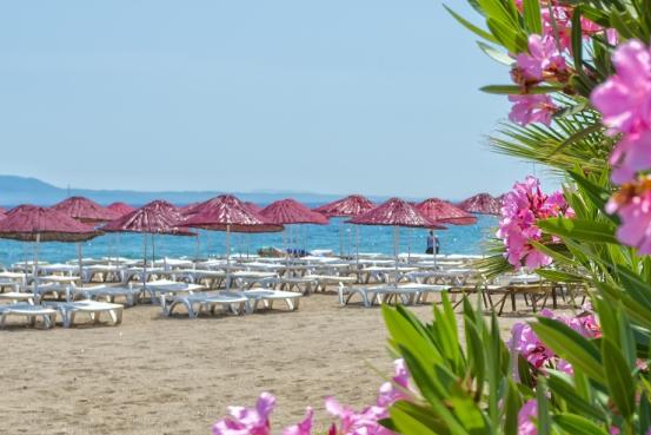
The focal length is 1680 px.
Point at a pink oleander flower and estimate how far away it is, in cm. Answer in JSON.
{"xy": [526, 222], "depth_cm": 218.9}
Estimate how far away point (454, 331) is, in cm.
164.9
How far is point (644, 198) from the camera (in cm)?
124.1
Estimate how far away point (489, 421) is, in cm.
146.5
